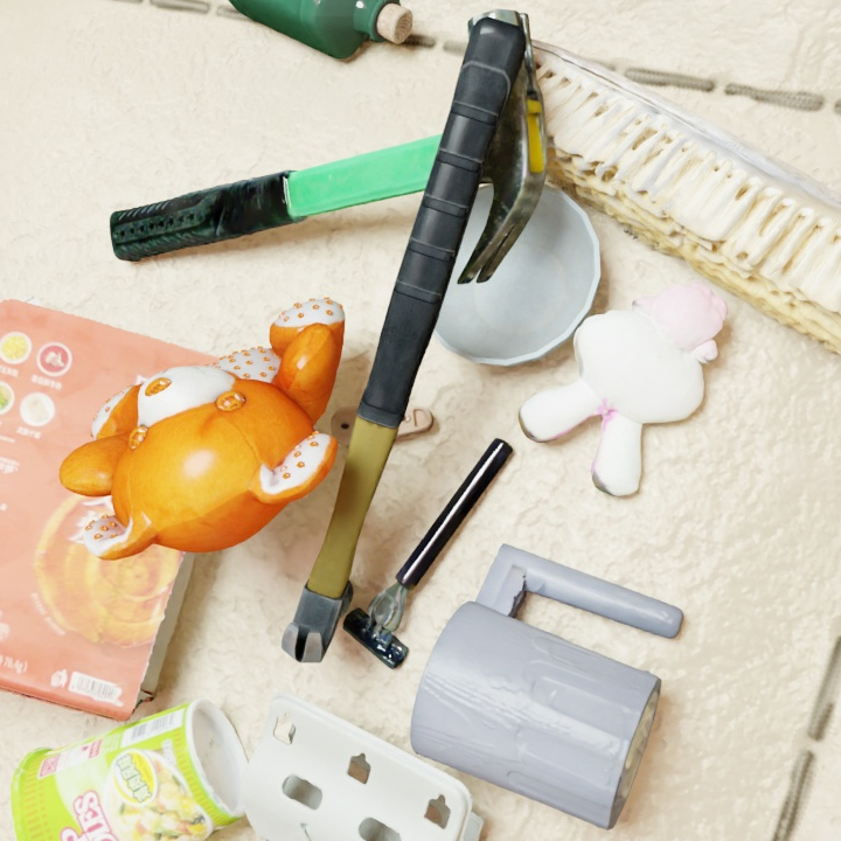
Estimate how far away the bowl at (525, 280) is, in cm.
60.7
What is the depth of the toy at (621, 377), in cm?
56.8
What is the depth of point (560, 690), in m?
0.507
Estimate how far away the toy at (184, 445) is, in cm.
55.3
